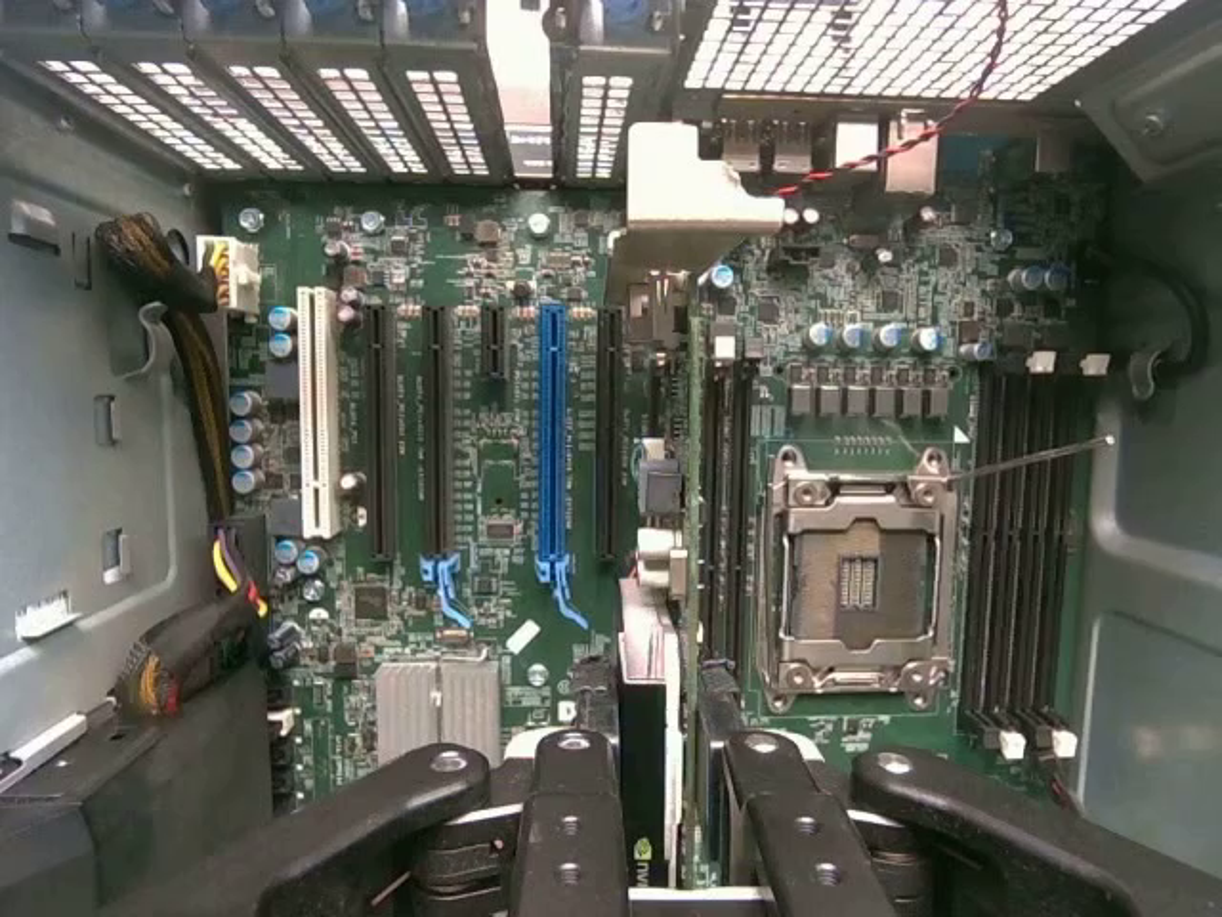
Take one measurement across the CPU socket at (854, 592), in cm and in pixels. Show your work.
Actual size ≈ 8.4 cm
Opposite edges: (852, 692), (858, 475)
Size in pixels = √((858 − 852)² + (692 − 475)²) = 217 px
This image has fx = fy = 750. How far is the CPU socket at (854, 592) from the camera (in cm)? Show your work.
Distance = focal length × actual size / size in pixels = 750 × 8.4 / 217 = 29.0 cm
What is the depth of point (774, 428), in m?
0.28
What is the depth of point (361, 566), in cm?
27.4
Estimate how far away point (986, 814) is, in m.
0.09
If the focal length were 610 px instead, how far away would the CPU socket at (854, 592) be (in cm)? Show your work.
Distance = focal length × actual size / size in pixels = 610 × 8.4 / 217 = 23.6 cm
